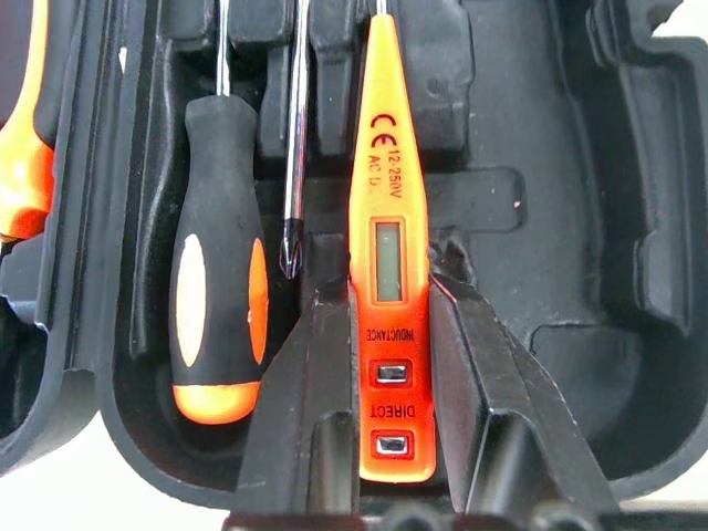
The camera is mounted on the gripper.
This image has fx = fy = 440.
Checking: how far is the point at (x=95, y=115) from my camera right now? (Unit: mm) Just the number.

106

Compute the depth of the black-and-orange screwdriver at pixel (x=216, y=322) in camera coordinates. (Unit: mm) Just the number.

99

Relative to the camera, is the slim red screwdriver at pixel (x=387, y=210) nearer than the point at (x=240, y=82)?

Yes.

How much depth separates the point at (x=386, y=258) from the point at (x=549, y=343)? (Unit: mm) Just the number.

24

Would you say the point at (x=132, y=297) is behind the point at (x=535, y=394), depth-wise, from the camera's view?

Yes.

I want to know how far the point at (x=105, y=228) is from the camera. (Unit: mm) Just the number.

102

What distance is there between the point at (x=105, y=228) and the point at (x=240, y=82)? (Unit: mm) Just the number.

53

